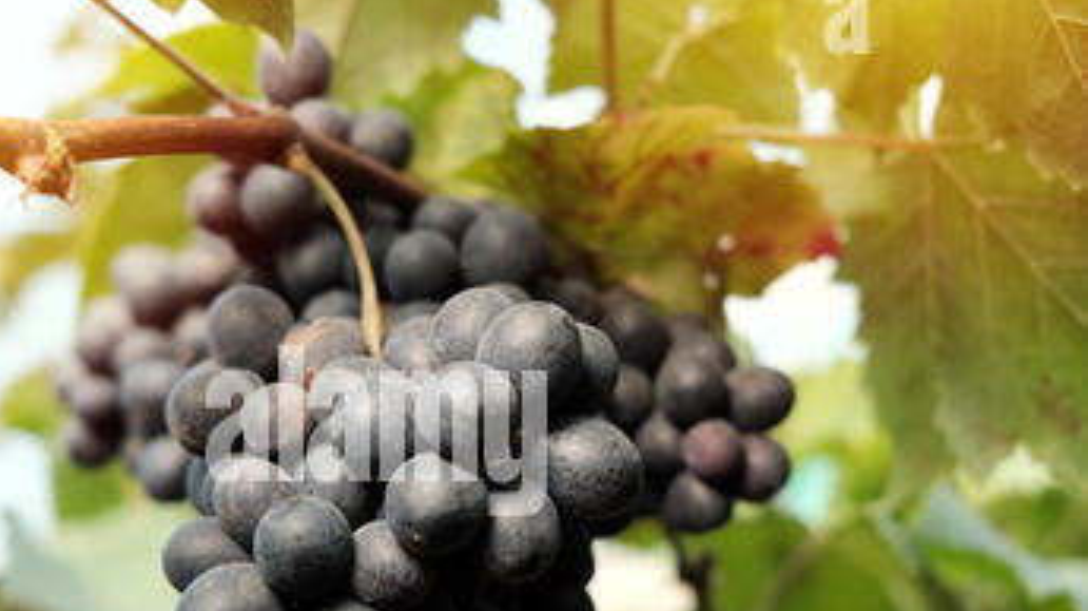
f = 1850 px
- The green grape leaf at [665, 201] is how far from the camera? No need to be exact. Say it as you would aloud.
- thirty-eight centimetres
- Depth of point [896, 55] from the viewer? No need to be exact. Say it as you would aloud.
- thirty-seven centimetres
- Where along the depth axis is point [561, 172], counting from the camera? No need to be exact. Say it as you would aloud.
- thirty-seven centimetres
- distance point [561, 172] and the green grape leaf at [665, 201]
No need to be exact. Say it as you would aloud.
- two centimetres
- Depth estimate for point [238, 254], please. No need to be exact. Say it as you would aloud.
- thirty-nine centimetres
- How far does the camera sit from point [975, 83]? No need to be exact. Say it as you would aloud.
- thirty-six centimetres
